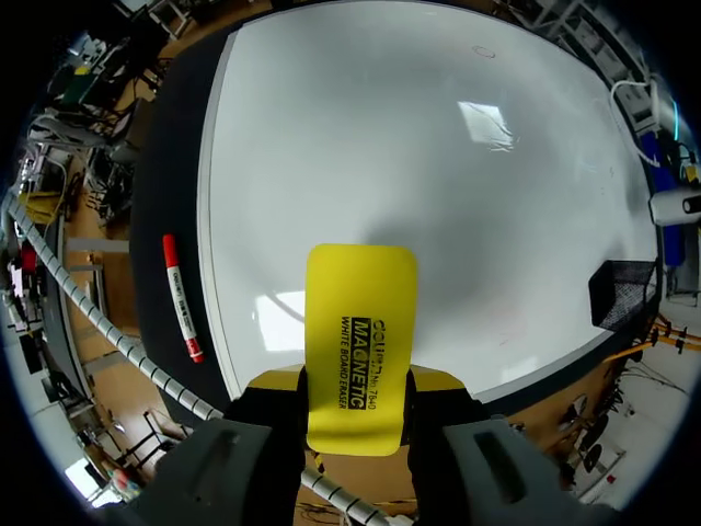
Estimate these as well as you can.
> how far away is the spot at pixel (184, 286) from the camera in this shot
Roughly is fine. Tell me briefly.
That's 20 cm.
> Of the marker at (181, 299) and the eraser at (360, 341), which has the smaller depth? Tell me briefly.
The eraser is nearer.
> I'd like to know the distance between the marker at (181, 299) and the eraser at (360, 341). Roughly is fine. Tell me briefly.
My estimate is 21 cm.
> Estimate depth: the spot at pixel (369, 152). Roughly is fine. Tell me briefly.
18 cm or so.
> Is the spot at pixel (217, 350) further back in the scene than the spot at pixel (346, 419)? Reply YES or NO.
YES
